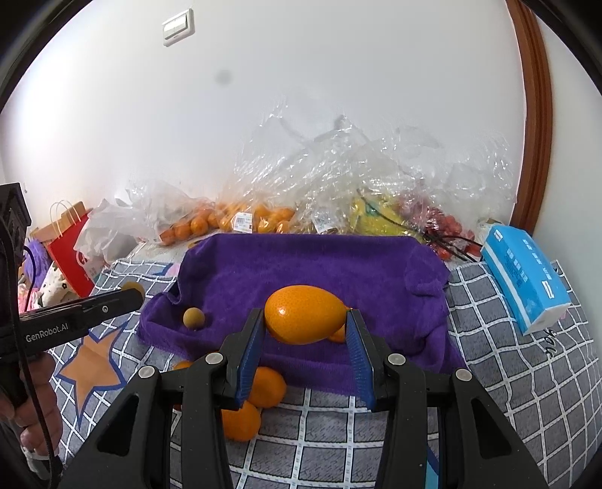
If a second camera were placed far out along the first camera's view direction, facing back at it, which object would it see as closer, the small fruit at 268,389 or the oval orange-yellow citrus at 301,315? the small fruit
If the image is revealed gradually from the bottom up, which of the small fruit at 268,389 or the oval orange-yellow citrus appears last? the oval orange-yellow citrus
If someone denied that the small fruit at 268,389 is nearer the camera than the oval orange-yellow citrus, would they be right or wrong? right
